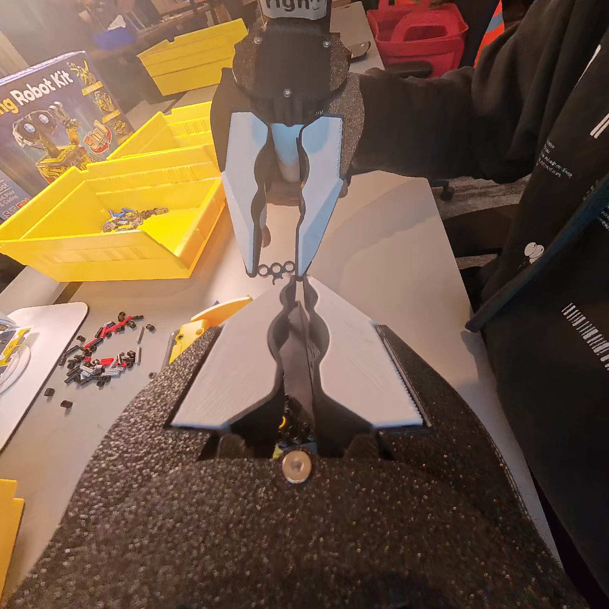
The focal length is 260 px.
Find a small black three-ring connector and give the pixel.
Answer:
(276,269)

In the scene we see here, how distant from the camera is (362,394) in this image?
72 millimetres

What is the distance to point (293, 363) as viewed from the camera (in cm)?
17.5

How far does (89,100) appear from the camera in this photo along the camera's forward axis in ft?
1.645

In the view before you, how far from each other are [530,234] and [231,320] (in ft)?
0.836

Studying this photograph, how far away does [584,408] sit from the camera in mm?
159

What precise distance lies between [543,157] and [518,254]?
0.254ft

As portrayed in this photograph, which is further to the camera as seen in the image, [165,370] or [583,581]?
[583,581]

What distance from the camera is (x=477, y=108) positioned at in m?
0.271

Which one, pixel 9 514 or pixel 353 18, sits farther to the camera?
pixel 353 18

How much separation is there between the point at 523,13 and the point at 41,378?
398.3cm

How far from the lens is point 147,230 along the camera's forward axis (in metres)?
0.490

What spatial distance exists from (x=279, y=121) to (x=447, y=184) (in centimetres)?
150.0

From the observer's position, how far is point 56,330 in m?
0.375

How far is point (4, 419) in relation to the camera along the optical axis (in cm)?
30.3

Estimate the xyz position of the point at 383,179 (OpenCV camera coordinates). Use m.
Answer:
(0.136, -0.216, 0.442)

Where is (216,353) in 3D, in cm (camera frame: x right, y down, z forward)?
(-2.9, 1.6, 8.4)

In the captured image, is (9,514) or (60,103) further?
(60,103)
